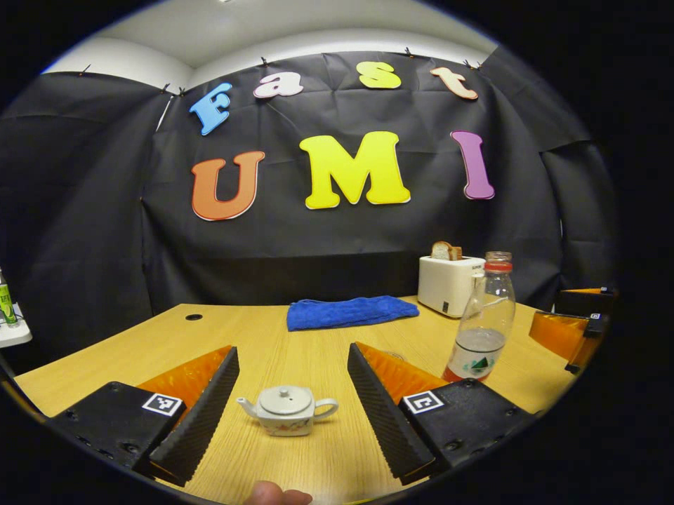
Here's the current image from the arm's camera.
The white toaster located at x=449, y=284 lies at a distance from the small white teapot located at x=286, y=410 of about 463 mm.
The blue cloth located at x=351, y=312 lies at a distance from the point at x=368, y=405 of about 421 mm.
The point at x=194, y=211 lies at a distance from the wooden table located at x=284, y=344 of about 621 mm.
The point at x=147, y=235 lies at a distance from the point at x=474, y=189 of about 1209 mm.
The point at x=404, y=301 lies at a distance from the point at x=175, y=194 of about 905 mm.
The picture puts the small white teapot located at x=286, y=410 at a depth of 132 mm.
